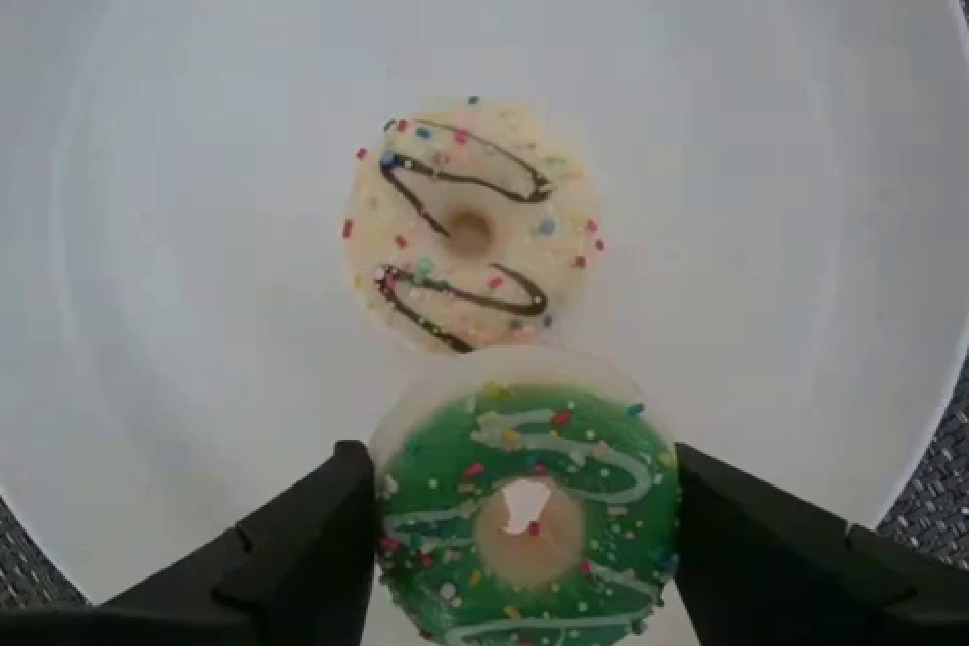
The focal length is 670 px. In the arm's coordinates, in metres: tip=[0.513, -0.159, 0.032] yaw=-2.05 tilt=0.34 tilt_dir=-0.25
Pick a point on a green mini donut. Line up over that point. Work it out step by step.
Green mini donut: pixel (530, 595)
Going straight down, the gripper lands at: (522, 468)
Offset right in the picture ≈ 0.001 m
Offset up in the picture ≈ -0.014 m
Picture right, in the arm's axes = (cos(yaw), sin(yaw)) = (cos(-2.05), sin(-2.05)) = (-0.461, -0.887)
Picture up, in the arm's axes = (-sin(yaw), cos(yaw)) = (0.887, -0.461)
Move = offset right * picture right + offset up * picture up = 0.001 * (-0.461, -0.887) + (-0.014) * (0.887, -0.461) = (-0.013, 0.006) m
Target = tip + move = (0.513, -0.159) + (-0.013, 0.006) = (0.500, -0.153) m
Distance to move = sqrt((-0.013)^2 + 0.006^2) = 0.014 m
Lined up before moving (within 0.02 m)? 0.014 < 0.02, so yes
